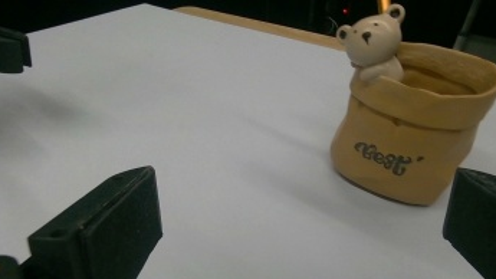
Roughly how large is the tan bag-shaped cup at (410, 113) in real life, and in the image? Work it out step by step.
True size ≈ 9.9 cm
Opposite edges: (372, 192), (443, 49)
Size in pixels = √((443 − 372)² + (192 − 49)²) = 160 px
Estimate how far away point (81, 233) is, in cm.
6.0
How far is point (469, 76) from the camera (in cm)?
18.5
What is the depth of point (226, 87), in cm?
32.5
